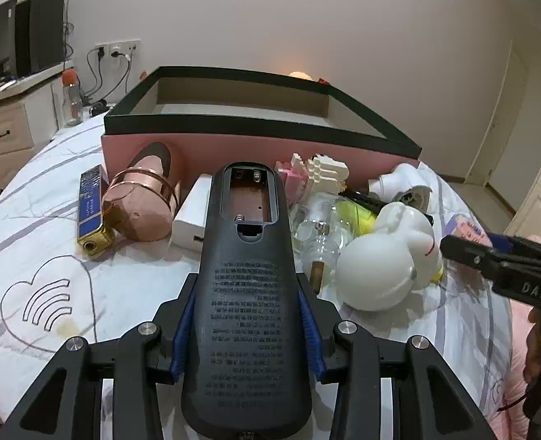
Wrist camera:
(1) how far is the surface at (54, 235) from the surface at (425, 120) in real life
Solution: 2303 mm
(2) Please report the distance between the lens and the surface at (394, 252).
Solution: 115 mm
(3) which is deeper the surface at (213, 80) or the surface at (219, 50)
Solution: the surface at (219, 50)
